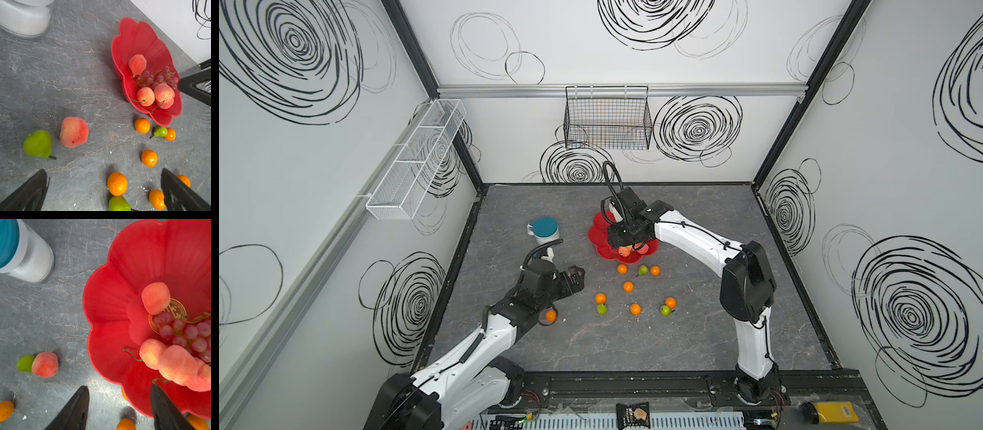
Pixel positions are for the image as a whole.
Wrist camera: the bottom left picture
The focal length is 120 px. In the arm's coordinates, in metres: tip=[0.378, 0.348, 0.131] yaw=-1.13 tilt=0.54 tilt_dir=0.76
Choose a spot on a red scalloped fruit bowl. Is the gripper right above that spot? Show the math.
Red scalloped fruit bowl: pixel (191, 255)
Spot straight below the gripper: (129, 360)
Offset right in the image: about 0.094 m
Offset up in the image: about 0.147 m
Image right, in the arm's axes = (cos(yaw), sin(yaw)) = (cos(-1.13), sin(-1.13)) = (0.427, -0.904)
Image up, in the arm's axes = (-sin(yaw), cos(yaw)) = (0.904, 0.427)
Move = offset right * image right + offset up * image up = 0.094 * (0.427, -0.904) + 0.147 * (0.904, 0.427) = (0.173, -0.022) m
Target = tip + move = (0.378, 0.348) + (0.173, -0.022) = (0.551, 0.326) m
Distance to move = sqrt(0.173^2 + (-0.022)^2) = 0.174 m
Lined up (within 0.02 m)? 0.174 >= 0.02, so no
